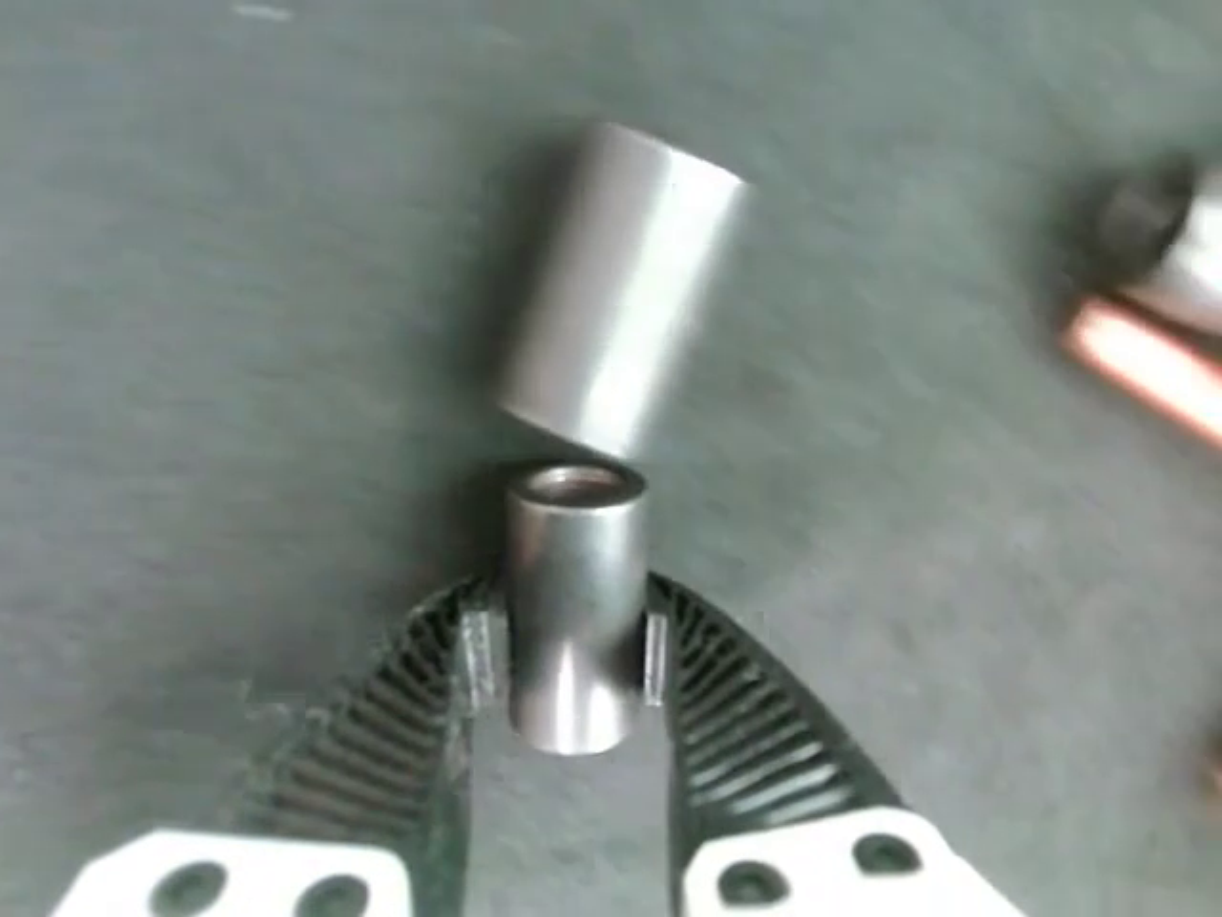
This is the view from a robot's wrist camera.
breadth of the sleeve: 1.9 centimetres
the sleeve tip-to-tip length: 4.0 centimetres
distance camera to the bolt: 13.1 centimetres
